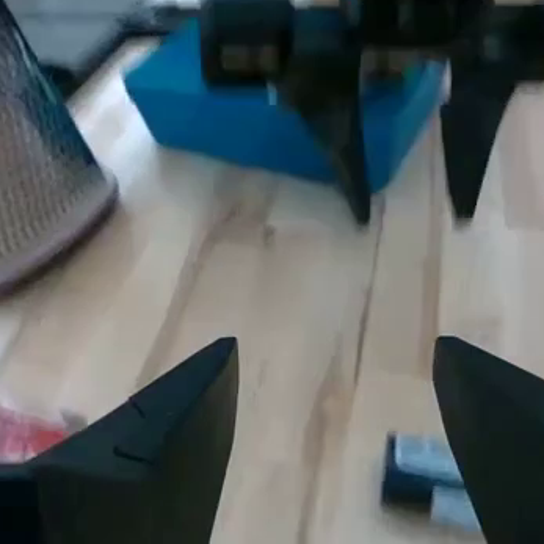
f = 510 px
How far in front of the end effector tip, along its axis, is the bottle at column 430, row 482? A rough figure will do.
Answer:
8 cm
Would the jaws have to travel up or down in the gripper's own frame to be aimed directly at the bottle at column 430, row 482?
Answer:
Down
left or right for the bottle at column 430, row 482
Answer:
Right
